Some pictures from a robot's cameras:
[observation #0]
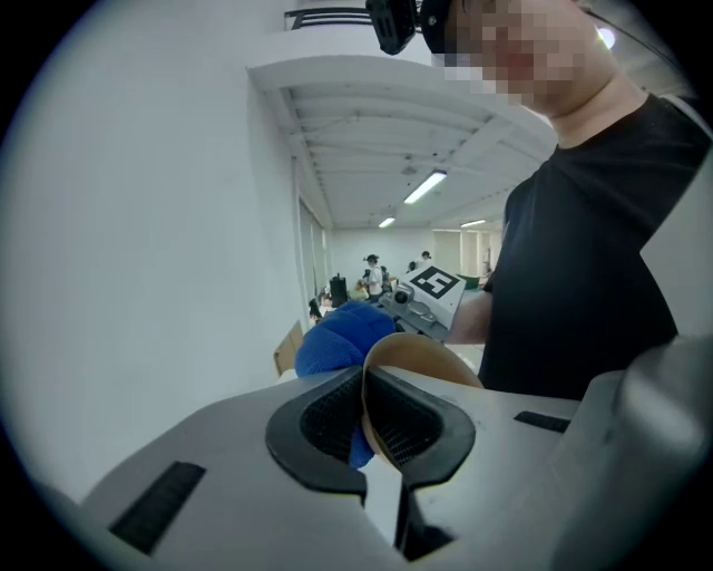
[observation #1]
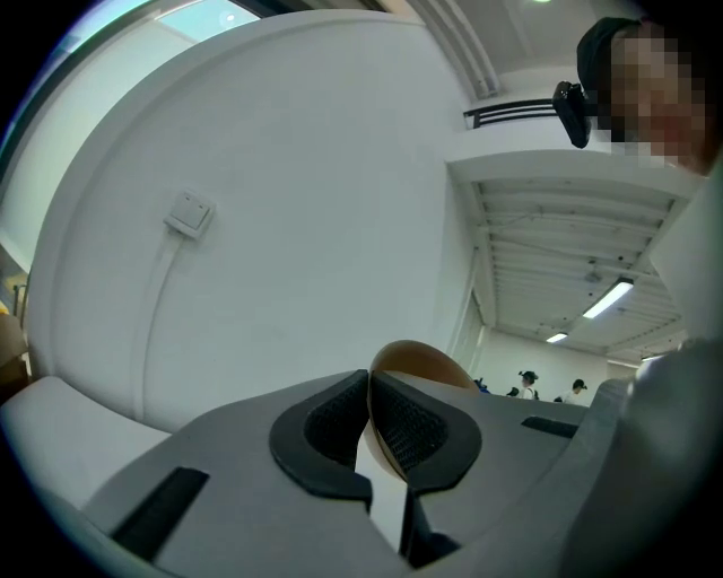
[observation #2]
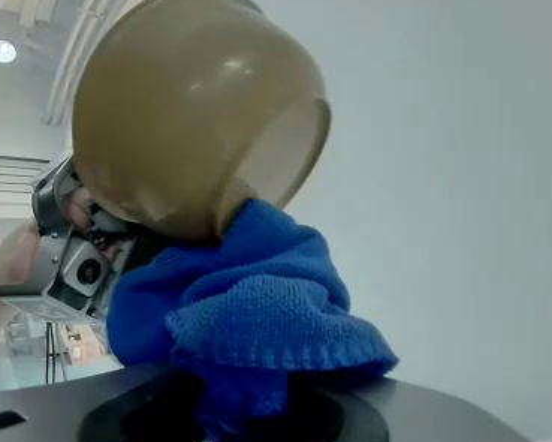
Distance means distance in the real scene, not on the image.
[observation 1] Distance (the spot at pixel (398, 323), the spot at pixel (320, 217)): 0.60m
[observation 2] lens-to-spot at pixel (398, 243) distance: 0.49m
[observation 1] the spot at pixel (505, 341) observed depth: 3.79m
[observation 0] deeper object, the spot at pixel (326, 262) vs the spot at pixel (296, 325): The spot at pixel (326, 262)
